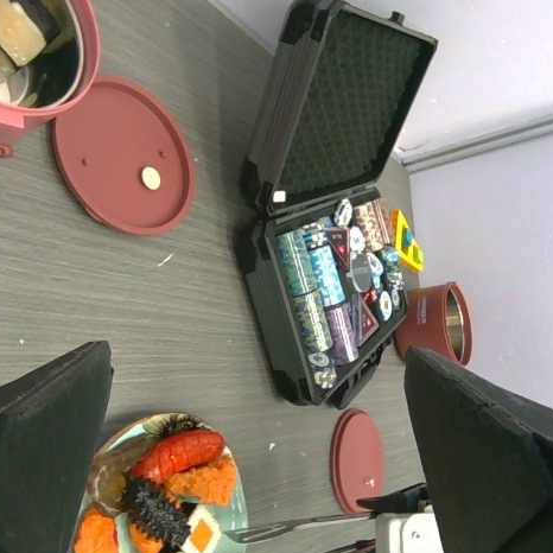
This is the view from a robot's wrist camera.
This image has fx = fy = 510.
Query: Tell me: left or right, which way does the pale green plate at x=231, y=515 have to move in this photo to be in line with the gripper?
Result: Right.
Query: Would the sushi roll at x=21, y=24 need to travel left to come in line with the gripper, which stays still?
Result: Nope.
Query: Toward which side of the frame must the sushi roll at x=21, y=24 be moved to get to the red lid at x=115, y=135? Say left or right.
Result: Right.
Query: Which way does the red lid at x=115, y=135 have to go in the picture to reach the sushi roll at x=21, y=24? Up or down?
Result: Up.
